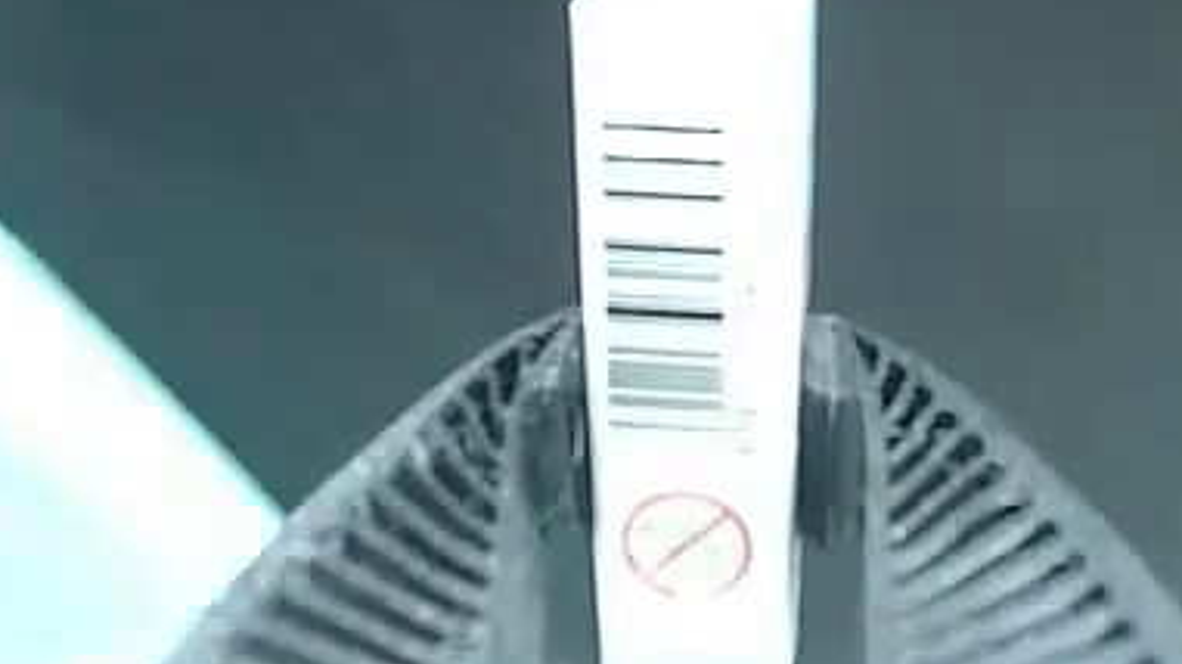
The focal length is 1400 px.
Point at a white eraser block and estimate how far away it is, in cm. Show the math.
Pixel: (696, 190)
Edge pixels: (580, 331), (797, 336)
Span in pixels = √((797 − 580)² + (336 − 331)²) = 217 px
Physical span ≈ 1.8 cm
Depth = focal length × physical span ÷ span in pixels = 1400 × 1.8 ÷ 217 = 11.6 cm
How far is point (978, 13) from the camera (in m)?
0.358
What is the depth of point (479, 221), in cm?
33.5
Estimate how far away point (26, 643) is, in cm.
29.7
